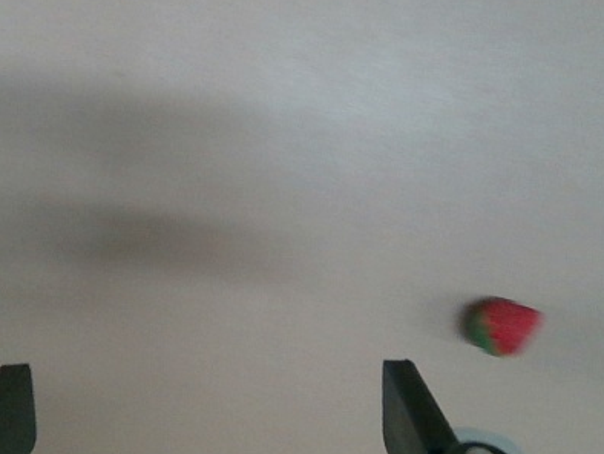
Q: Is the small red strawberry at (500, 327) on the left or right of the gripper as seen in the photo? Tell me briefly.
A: Right, as far as I can tell.
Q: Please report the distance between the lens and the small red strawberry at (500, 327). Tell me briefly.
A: Roughly 34.9 cm from the viewpoint.
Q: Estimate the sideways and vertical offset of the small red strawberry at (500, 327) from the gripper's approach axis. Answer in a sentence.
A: It's 16.2 cm right and 6.4 cm down.
